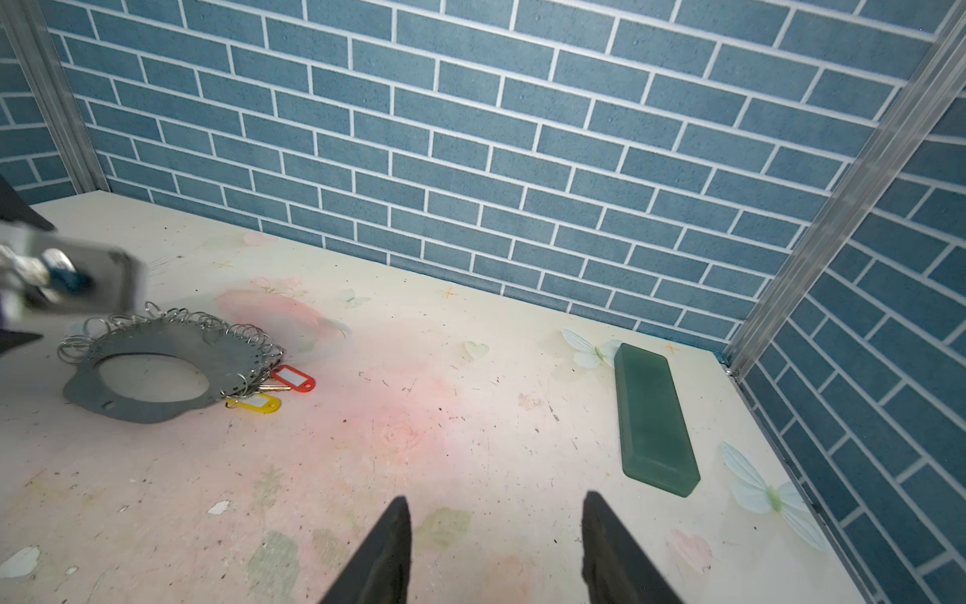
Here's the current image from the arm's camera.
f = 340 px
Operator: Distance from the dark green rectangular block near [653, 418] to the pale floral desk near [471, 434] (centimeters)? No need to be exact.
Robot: approx. 21 cm
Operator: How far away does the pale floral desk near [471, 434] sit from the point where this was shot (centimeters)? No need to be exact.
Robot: approx. 35 cm
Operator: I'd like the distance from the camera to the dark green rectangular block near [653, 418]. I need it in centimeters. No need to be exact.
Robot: approx. 39 cm
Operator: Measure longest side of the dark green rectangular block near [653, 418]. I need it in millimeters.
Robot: approx. 192 mm
